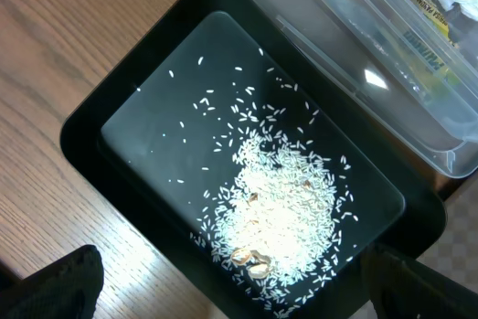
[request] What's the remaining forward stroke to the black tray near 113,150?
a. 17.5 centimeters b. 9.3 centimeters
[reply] a. 17.5 centimeters
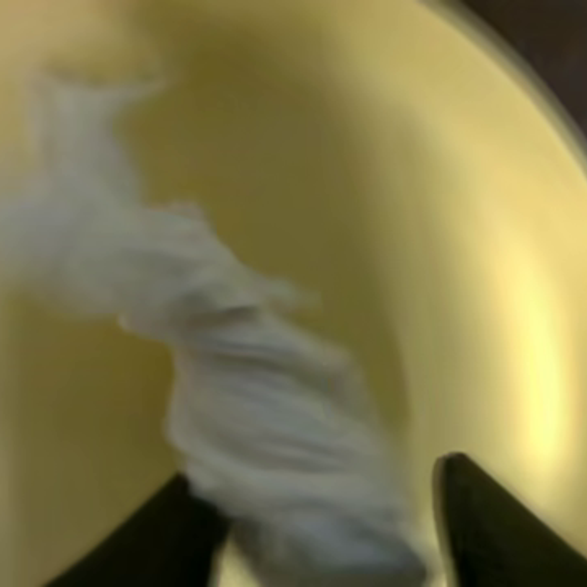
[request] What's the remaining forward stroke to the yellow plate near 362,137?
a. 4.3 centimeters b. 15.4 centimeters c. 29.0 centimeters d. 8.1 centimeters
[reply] a. 4.3 centimeters
